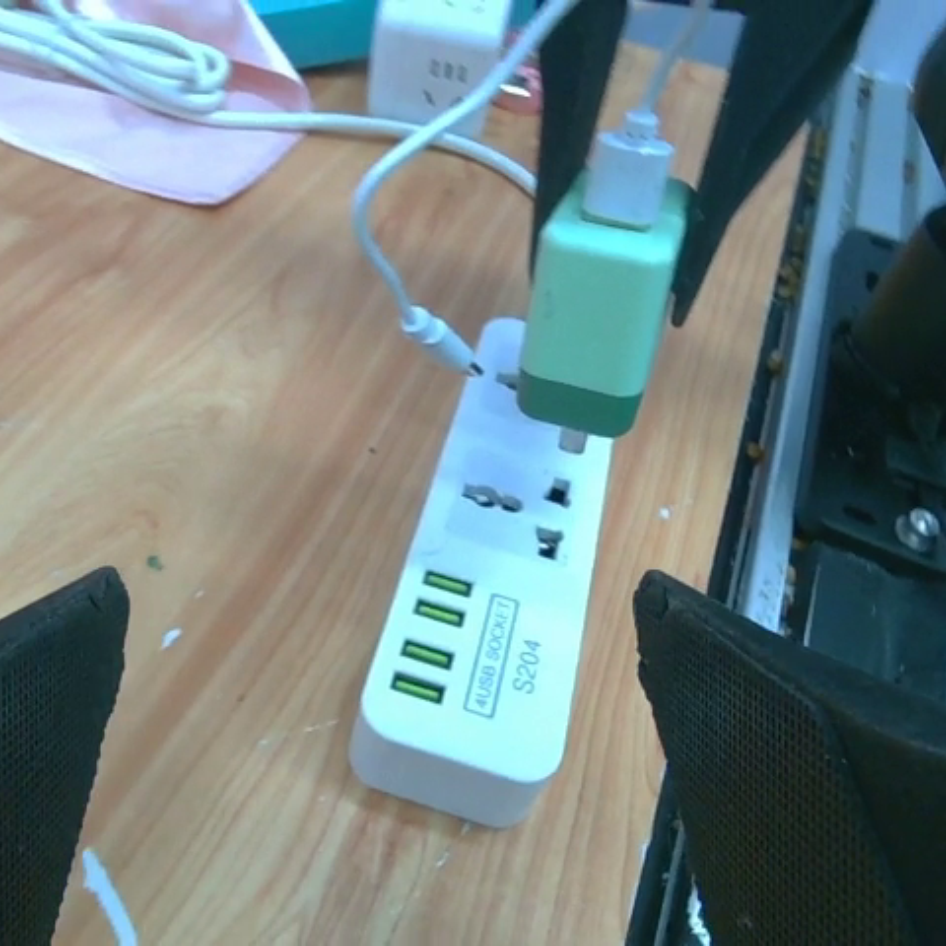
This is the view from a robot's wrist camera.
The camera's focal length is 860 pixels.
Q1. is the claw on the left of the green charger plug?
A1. Yep

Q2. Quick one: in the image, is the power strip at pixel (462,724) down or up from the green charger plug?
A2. Down

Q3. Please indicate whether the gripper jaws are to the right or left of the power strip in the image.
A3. Left

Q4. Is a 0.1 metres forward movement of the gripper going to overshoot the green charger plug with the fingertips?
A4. Yep

